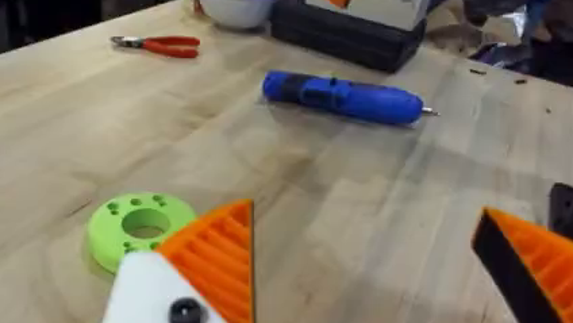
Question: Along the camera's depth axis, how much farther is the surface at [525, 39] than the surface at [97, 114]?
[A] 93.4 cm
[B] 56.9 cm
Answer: A

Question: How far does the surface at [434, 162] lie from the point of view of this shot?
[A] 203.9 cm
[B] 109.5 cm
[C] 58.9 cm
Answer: C

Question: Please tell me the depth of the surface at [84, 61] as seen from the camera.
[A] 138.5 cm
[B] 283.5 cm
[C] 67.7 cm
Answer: C

